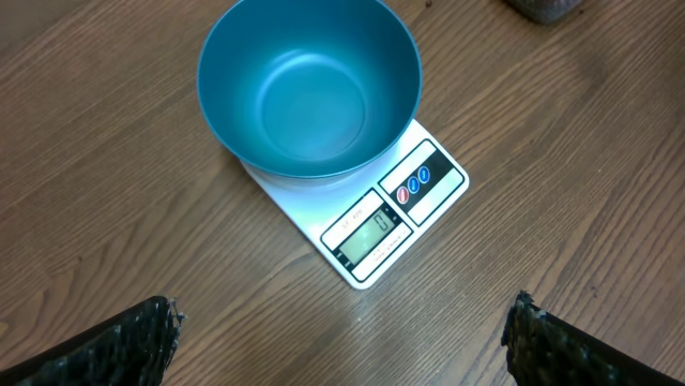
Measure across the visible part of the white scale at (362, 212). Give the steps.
Actual size ≈ 15.1 cm
Edges: (302, 230), (418, 122)
Size in pixels = √((418 − 302)² + (230 − 122)²) = 158 px
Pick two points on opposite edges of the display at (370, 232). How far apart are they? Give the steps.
Actual size ≈ 5.1 cm
Edges: (346, 257), (386, 217)
Size in pixels = √((386 − 346)² + (257 − 217)²) = 57 px
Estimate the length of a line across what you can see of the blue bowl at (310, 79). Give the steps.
Actual size ≈ 16.3 cm
Edges: (197, 88), (421, 88)
Size in pixels = 421 − 197 = 224 px
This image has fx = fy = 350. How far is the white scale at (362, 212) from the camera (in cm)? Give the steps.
Depth = focal length × actual size ÷ size in pixels = 350 × 15.1 ÷ 158 = 33.4 cm
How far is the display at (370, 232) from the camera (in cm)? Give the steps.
Depth = focal length × actual size ÷ size in pixels = 350 × 5.1 ÷ 57 = 31.3 cm
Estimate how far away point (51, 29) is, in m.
0.376
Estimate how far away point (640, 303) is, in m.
0.320
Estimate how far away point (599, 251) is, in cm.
33.2
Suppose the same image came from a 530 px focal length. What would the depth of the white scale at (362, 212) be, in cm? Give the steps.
Depth = focal length × actual size ÷ size in pixels = 530 × 15.1 ÷ 158 = 50.7 cm
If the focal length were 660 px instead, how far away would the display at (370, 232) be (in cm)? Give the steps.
Depth = focal length × actual size ÷ size in pixels = 660 × 5.1 ÷ 57 = 59.1 cm
